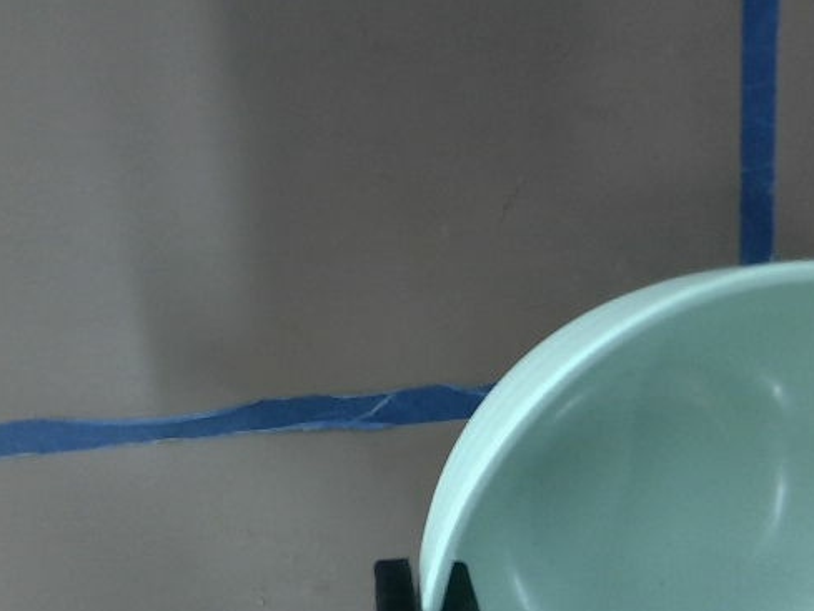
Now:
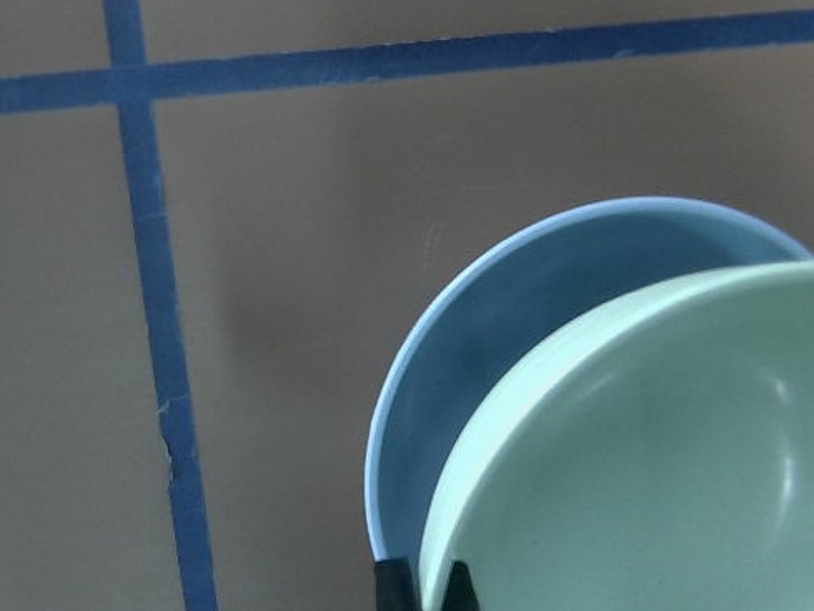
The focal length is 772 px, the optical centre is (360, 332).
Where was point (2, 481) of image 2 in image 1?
out of view
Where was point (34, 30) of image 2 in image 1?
out of view
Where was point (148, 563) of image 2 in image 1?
[709, 9]
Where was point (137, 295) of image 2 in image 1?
out of view
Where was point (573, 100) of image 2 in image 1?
out of view
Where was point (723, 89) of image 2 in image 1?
out of view
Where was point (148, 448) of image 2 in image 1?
out of view
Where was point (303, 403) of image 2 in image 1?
out of view
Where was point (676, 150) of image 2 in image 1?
out of view
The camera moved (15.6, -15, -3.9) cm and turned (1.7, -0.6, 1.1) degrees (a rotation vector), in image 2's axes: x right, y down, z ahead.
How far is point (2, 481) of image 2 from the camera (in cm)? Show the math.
Same point in image 1: out of view, so can't triangulate
Depth by eye ≈ 23.1 cm
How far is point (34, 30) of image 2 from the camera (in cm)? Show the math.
Same point in image 1: out of view, so can't triangulate
Depth by eye ≈ 21.3 cm
